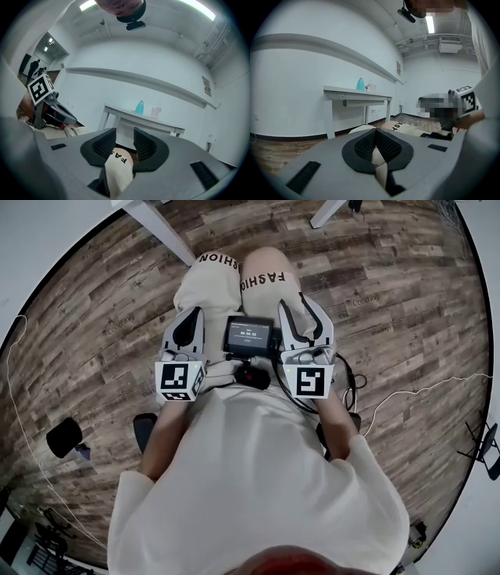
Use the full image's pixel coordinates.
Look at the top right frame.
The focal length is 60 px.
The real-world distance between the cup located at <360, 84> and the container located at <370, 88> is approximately 0.5ft.
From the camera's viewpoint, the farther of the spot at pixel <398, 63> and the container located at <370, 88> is the spot at pixel <398, 63>.
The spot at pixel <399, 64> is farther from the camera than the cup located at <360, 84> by 5.4ft.
